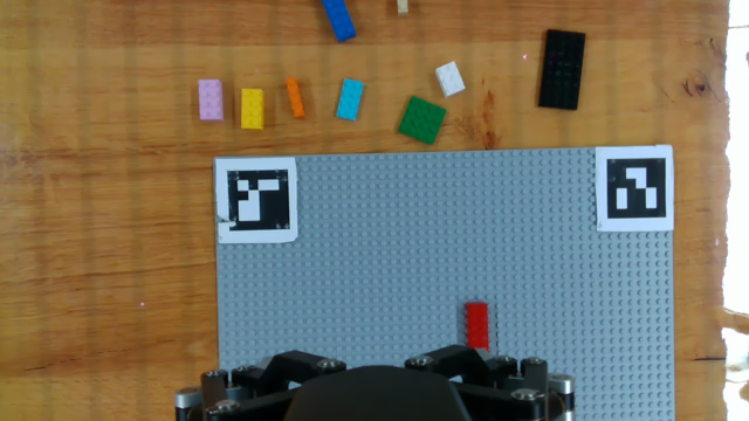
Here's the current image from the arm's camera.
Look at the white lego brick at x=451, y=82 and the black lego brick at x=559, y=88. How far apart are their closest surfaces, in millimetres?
62

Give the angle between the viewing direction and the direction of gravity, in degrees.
1

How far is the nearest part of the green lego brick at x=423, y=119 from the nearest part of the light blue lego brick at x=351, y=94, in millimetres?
36

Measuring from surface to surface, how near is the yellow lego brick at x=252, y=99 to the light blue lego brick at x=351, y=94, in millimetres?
59

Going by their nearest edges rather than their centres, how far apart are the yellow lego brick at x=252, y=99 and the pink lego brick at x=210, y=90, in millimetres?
16

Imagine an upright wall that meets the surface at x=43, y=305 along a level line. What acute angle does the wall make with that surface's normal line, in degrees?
0

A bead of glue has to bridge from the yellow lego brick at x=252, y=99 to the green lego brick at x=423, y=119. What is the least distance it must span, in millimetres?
109

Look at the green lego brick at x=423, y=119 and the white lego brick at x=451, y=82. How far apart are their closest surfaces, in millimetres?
9

